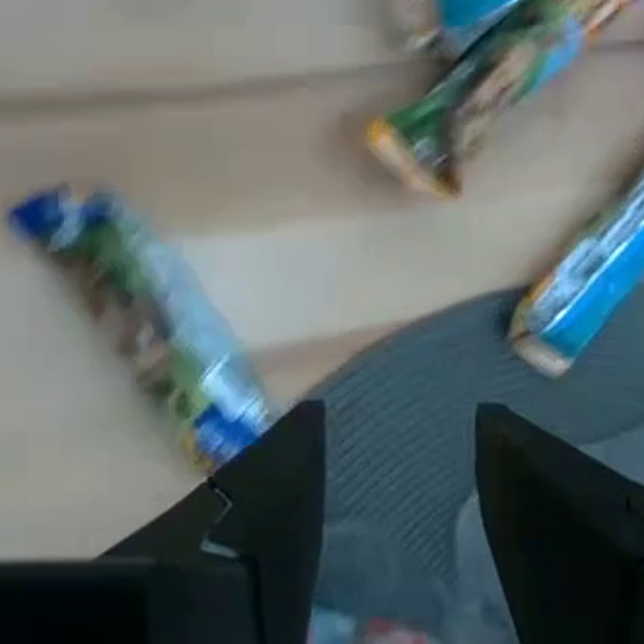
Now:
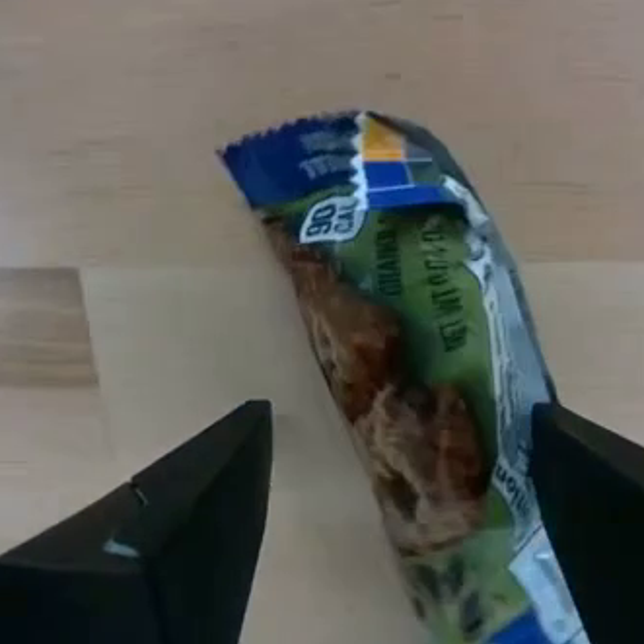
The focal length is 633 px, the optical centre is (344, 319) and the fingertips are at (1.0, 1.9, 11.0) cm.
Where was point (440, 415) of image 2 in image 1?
[137, 305]
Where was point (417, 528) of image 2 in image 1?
[138, 364]
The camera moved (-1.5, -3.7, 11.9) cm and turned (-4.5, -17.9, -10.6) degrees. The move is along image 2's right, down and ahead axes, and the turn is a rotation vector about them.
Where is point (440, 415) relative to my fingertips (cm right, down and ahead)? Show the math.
Same point in image 1: (137, 305)
Lens distortion: small
Corrected for the turn = (137, 305) rotated by (4.5, 17.9, 10.6) degrees = (350, 238)
Disparity in y = 238 − 415 = -177 px
Pixels from centre = 238 − 319 = -81 px
Depth = (focal length × move down − pixels from centre × move ahead) ÷ disparity = (633 × (-3.7) − (-81) × 11.9) ÷ (-177) = (-2342.1 − (-963.9)) ÷ (-177) = -1378.2 ÷ (-177) = 7.8 cm
Right of the camera = (x − centre x) × depth ÷ focal length = (440 − 344) × 7.8 ÷ 633 = 1.2 cm
Down from the camera = (y − centre y) × depth ÷ focal length = (415 − 319) × 7.8 ÷ 633 = 1.2 cm
From the fingertips = (right, down, depth) − fingertips = (1.2, 1.2, 7.8) − (1.0, 1.9, 11.0) = (0.2, -0.7, -3.2) cm
Between the fingers? maybe
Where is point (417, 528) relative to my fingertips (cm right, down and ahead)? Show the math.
Same point in image 1: (138, 364)
Lens distortion: small
Corrected for the turn = (138, 364) rotated by (4.5, 17.9, 10.6) degrees = (342, 294)
Disparity in y = 294 − 528 = -234 px
Pixels from centre = 294 − 319 = -25 px
Depth = (focal length × move down − pixels from centre × move ahead) ÷ disparity = (633 × (-3.7) − (-25) × 11.9) ÷ (-234) = (-2342.1 − (-297.5)) ÷ (-234) = -2044.6 ÷ (-234) = 8.7 cm
Right of the camera = (x − centre x) × depth ÷ focal length = (417 − 344) × 8.7 ÷ 633 = 1.0 cm
Down from the camera = (y − centre y) × depth ÷ focal length = (528 − 319) × 8.7 ÷ 633 = 2.9 cm
From the fingertips = (right, down, depth) − fingertips = (1.0, 2.9, 8.7) − (1.0, 1.9, 11.0) = (0.0, 1.0, -2.3) cm
Between the fingers? yes
